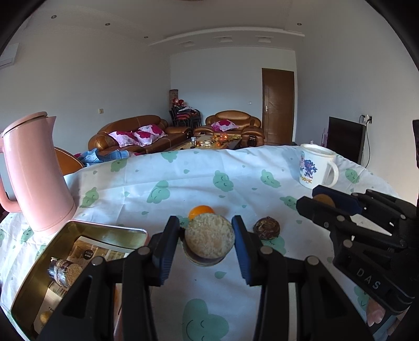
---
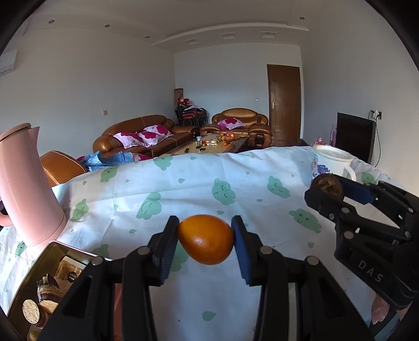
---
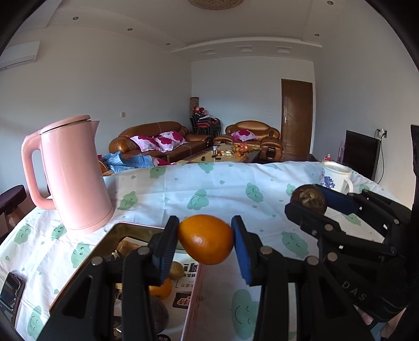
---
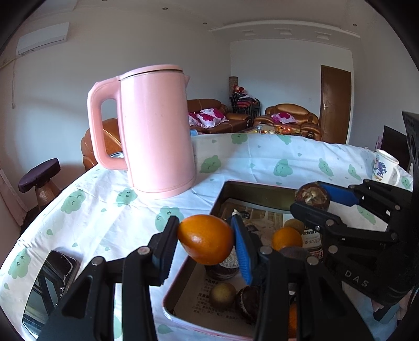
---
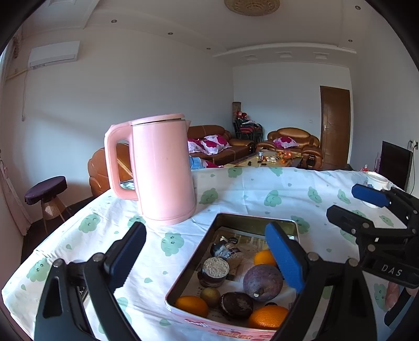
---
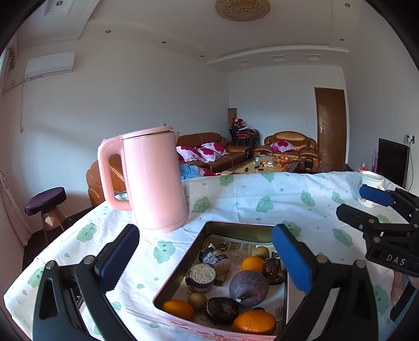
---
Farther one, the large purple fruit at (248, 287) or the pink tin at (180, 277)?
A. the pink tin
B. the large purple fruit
A
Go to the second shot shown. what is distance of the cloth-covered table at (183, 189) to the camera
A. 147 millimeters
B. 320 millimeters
B
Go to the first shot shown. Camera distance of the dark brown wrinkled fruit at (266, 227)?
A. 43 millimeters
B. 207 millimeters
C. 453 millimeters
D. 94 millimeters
B
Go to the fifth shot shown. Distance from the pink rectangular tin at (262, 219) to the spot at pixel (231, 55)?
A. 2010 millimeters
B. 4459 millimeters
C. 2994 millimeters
B
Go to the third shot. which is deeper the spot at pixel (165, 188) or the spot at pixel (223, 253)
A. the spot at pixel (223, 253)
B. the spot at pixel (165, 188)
B
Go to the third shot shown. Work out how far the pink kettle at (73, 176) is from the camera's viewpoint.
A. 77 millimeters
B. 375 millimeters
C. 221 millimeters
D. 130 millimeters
C
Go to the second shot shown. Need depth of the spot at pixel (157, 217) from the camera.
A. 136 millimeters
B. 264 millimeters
B
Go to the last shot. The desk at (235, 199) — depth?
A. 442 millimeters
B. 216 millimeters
A
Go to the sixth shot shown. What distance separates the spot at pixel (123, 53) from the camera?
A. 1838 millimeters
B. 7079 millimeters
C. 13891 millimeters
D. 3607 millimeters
A
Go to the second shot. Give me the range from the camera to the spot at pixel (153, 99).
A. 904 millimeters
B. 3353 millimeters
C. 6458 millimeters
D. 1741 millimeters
B
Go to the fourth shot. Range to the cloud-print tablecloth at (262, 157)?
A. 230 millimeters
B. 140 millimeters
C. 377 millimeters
C
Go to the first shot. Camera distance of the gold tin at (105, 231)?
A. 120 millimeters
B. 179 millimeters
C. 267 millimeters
B
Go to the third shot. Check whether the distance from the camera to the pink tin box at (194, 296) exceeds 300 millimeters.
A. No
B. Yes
A
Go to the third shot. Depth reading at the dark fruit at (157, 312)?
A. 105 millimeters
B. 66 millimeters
A
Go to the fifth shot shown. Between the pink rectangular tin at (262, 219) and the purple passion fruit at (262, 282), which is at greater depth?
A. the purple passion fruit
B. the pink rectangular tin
B
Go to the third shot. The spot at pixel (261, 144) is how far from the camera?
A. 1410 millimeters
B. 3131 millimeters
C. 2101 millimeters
B
